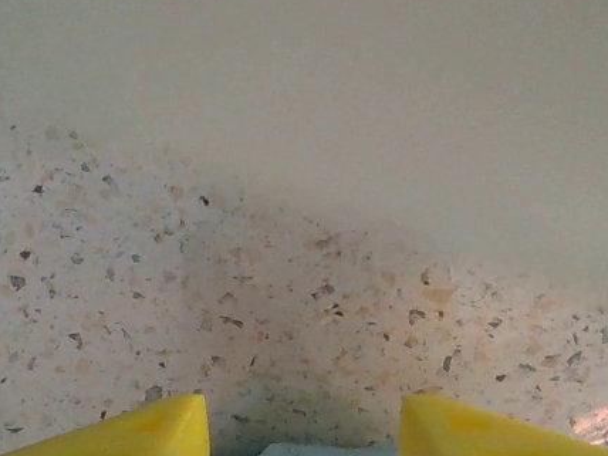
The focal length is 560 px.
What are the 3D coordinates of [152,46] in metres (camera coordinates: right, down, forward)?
(-0.030, -0.036, 0.107)

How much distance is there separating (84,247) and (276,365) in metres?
0.048

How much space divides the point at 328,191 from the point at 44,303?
0.066 metres

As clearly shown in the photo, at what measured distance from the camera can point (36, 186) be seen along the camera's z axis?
114 millimetres

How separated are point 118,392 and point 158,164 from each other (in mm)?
52

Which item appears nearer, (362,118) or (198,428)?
(198,428)

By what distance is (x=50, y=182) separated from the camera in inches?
4.48

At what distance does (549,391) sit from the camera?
11.9 cm

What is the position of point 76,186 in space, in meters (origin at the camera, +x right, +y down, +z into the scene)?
(-0.047, -0.009, 0.114)

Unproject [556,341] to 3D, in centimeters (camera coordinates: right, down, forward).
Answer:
(5.2, 2.4, 11.6)

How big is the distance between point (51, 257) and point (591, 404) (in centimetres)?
11.9

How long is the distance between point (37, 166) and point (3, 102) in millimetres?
14

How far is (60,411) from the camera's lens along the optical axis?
0.407ft

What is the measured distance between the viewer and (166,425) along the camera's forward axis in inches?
3.04

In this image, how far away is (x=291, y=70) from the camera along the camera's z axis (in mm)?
107

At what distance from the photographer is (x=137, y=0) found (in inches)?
4.17

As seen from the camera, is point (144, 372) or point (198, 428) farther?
point (144, 372)

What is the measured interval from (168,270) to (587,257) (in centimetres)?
8.6

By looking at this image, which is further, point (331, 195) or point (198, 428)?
point (331, 195)

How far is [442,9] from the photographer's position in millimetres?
104

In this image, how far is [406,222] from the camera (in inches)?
4.44
